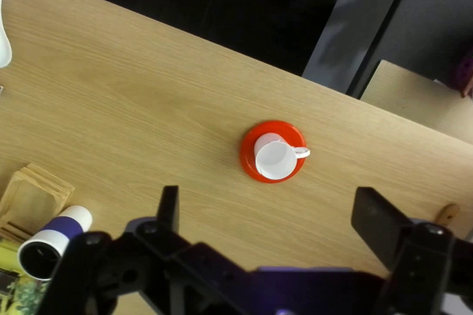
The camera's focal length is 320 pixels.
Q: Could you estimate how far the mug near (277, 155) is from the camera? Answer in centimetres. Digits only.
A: 58.7
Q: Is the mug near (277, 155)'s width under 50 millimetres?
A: No.
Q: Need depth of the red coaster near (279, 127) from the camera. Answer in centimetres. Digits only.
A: 64.4
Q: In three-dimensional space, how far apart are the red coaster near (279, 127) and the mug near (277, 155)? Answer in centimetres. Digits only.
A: 8.3
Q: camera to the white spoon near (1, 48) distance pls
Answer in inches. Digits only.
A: 24.3
